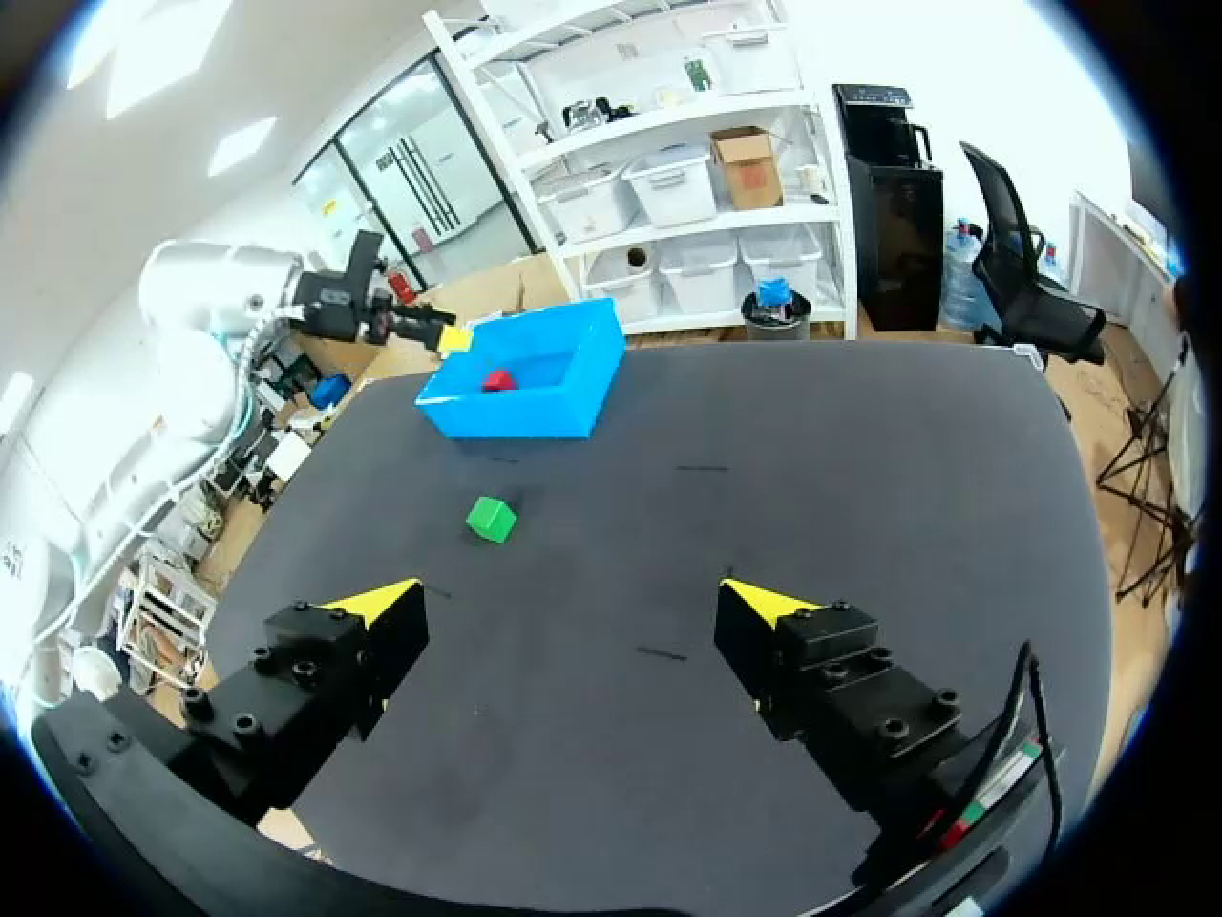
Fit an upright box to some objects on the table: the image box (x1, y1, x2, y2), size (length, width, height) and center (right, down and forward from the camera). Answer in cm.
green cube: [466, 497, 517, 543]; [3.6, 3.0, 2.7]; [-10.9, 6.0, 36.4] cm

